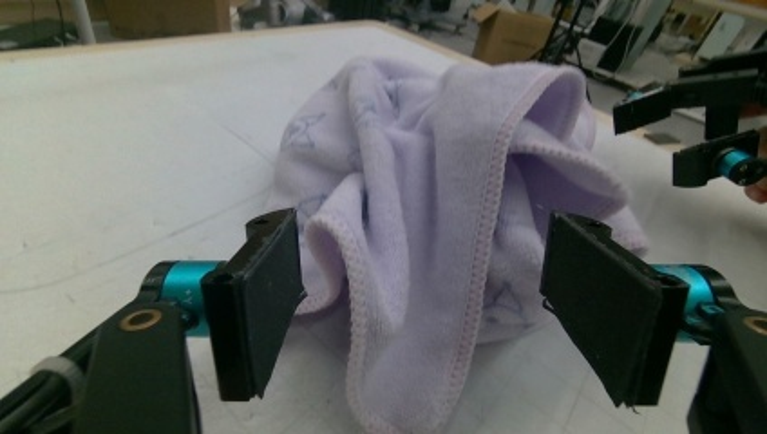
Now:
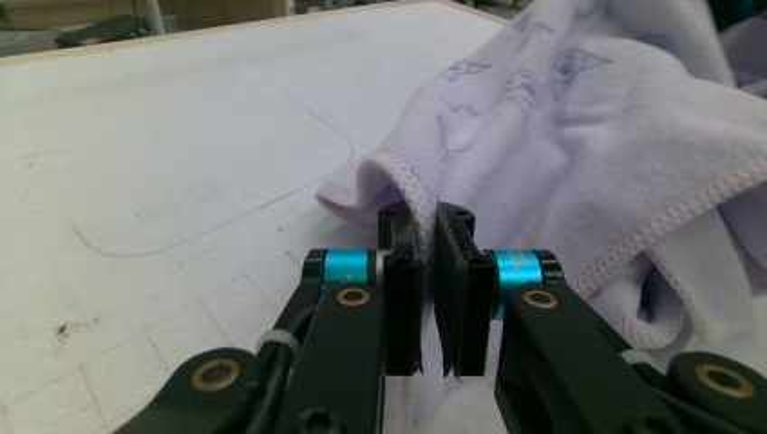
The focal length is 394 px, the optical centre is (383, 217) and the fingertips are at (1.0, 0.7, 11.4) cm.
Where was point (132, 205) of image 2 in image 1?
[20, 234]
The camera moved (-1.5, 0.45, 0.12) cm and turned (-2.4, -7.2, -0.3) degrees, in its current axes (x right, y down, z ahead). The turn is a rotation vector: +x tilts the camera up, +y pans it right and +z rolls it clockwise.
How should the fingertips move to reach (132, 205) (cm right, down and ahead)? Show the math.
In image 1: (20, 234)
Lens distortion: small
With the camera's turn undone = (20, 234) rotated by (2.4, 7.2, 0.3) degrees = (103, 215)
Parallax in x = 103 - 132 = -29 px
Pixels from centre = 103 - 383 = -280 px
Depth = (focal length * move right - pixels from centre * move ahead) / parallax = (394 * (-1.5) - (-280) * 0.12) / (-29) = (-591 - (-33.6)) / (-29) = -557.4 / (-29) = 19.2 cm
Right of the camera = (x - centre x) * depth / focal length = (132 - 383) * 19.2 / 394 = -12.2 cm
Down from the camera = (y - centre y) * depth / focal length = (205 - 217) * 19.2 / 394 = -0.6 cm
Offset = (right, down, depth) - fingertips = (-12.2, -0.6, 19.2) - (1.0, 0.7, 11.4) = (-13.2, -1.3, 7.8) cm
Between the fingers? no
